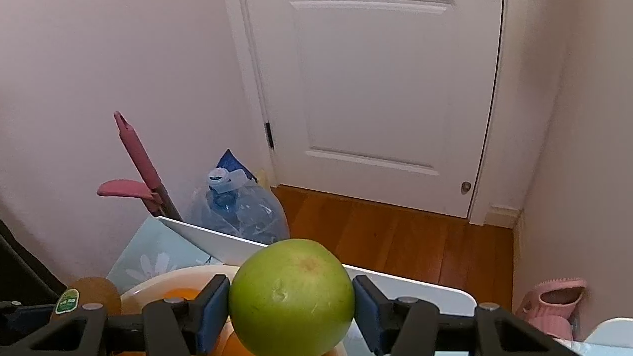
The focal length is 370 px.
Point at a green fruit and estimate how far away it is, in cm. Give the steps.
Position in the image: (292, 298)
Opposite edges: (231, 318), (351, 285)
Apparent size = sqrt((351 - 231)**2 + (318 - 285)**2) = 124 px
Physical size ~ 4.4 cm
Depth = focal length * physical size / apparent size = 370 * 4.4 / 124 = 13.1 cm
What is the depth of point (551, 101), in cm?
86.7
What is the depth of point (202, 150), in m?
1.161
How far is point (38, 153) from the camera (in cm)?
63.1
